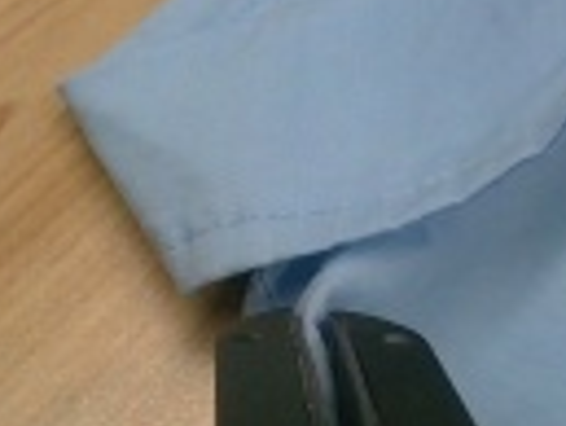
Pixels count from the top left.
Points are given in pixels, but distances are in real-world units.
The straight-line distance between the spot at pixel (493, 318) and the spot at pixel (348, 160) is 2.2 cm.
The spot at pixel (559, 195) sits 10.5 cm from the camera.
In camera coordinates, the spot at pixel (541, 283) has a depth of 10.1 cm.
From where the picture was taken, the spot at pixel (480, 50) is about 11.5 cm away.
